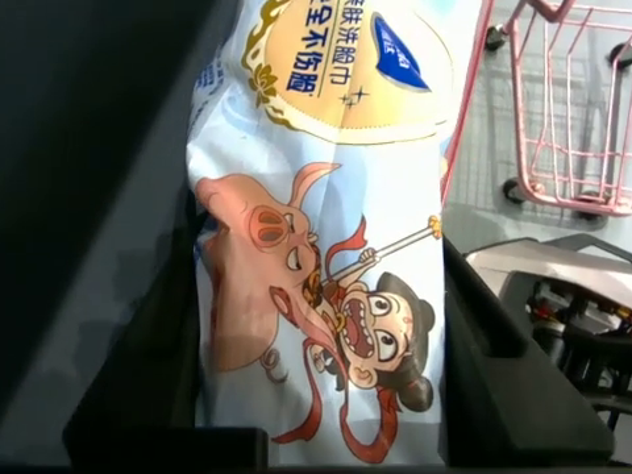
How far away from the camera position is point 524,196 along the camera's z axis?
116.9cm

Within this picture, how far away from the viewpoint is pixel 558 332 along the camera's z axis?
87.2cm

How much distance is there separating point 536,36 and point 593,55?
0.581 ft

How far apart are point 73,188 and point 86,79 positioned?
6.9 centimetres

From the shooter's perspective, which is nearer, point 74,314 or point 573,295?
point 74,314

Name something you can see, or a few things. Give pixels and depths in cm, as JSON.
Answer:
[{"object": "pink cart", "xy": [595, 79], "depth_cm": 132.2}]

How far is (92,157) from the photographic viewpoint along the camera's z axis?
0.225m

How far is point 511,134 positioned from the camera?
4.092ft

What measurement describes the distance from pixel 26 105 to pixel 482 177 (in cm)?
114.2

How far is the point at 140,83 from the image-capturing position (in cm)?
24.1

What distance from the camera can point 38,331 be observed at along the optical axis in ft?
0.640

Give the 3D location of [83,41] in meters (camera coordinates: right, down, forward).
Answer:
(-0.138, -0.117, 0.249)

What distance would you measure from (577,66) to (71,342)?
1.530m

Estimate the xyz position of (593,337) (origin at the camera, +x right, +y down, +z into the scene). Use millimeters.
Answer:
(511, 187, 846)

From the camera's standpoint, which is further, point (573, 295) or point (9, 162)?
point (573, 295)

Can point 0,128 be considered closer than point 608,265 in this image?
Yes

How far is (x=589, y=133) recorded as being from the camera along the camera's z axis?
1.262 m

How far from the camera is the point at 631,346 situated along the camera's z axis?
2.702 ft
